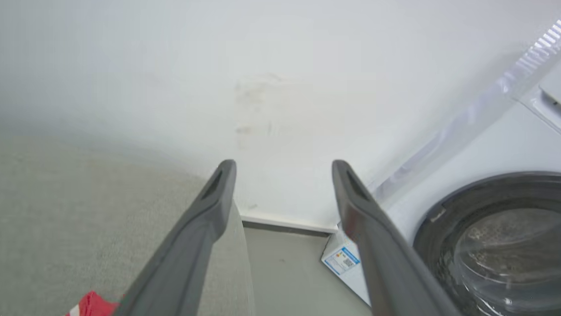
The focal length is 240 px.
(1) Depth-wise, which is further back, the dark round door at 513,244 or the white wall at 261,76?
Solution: the dark round door
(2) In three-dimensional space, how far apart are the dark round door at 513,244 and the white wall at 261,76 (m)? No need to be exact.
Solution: 0.72 metres
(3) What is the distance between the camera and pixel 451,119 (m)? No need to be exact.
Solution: 0.64 metres
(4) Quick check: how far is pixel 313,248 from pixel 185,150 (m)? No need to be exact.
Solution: 0.58 metres
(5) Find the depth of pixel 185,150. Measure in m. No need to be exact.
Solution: 0.55 metres
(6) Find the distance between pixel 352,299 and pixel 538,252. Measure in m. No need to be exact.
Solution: 0.52 metres
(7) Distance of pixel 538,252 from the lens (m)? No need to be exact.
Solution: 0.54 metres
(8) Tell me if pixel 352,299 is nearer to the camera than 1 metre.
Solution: yes
